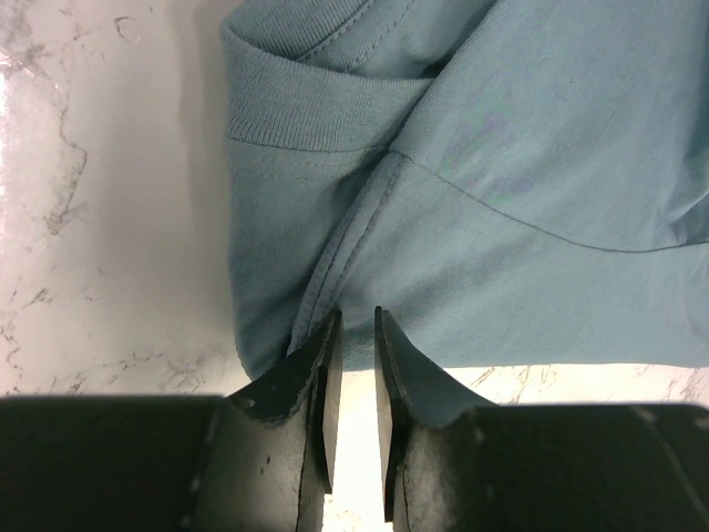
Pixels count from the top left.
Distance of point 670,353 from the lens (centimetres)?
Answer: 32.4
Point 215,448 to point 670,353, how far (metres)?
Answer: 0.384
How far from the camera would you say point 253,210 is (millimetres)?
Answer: 124
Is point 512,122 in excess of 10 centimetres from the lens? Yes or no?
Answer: Yes
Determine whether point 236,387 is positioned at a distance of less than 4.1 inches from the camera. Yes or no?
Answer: No
